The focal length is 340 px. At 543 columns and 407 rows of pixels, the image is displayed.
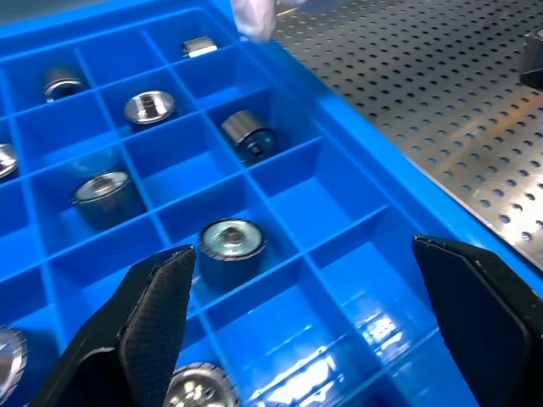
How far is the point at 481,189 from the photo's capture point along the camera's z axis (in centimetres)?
27.2

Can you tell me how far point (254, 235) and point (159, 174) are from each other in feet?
0.292

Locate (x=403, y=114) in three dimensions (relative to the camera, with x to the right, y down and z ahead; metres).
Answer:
(0.128, -0.089, 0.325)

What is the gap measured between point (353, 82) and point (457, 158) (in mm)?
132

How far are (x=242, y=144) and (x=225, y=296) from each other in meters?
0.095

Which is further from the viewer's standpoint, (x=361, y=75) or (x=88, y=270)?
(x=361, y=75)

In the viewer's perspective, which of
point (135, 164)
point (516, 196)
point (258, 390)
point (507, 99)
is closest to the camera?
point (258, 390)

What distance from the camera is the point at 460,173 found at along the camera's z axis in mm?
283

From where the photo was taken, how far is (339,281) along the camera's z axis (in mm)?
185

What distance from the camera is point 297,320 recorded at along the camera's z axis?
17.4 cm

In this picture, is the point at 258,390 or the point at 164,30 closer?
the point at 258,390

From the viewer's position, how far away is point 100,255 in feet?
0.559

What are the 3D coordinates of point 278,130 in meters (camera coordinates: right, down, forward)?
(0.005, -0.053, 0.236)

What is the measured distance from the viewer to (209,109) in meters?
0.212

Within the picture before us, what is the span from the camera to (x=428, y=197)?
147mm

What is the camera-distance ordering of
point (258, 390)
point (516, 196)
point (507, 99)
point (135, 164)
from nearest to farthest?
point (258, 390) < point (135, 164) < point (516, 196) < point (507, 99)

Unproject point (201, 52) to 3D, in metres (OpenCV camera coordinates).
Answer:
(-0.052, -0.114, 0.248)

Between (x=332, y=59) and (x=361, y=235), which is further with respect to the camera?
(x=332, y=59)

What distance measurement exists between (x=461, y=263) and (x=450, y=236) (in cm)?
6.6

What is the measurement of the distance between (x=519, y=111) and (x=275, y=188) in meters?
0.290

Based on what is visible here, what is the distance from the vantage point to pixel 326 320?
0.551ft

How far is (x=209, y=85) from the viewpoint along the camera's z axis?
10.05 inches

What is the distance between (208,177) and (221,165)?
0.49 inches
